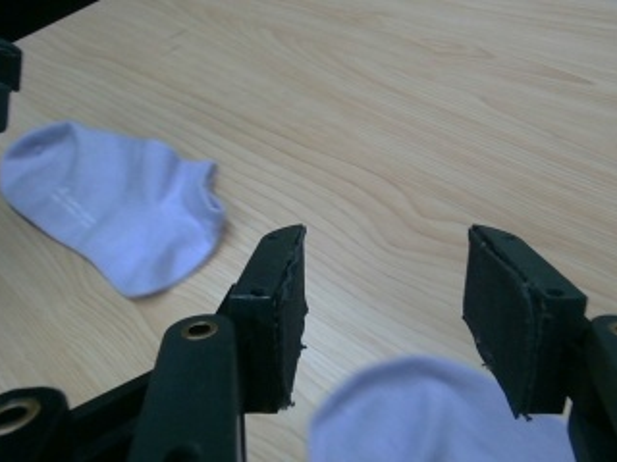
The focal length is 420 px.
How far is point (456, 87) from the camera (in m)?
0.291
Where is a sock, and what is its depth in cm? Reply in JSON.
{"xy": [103, 185], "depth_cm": 25.9}
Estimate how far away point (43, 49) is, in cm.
39.8
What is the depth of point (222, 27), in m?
0.383
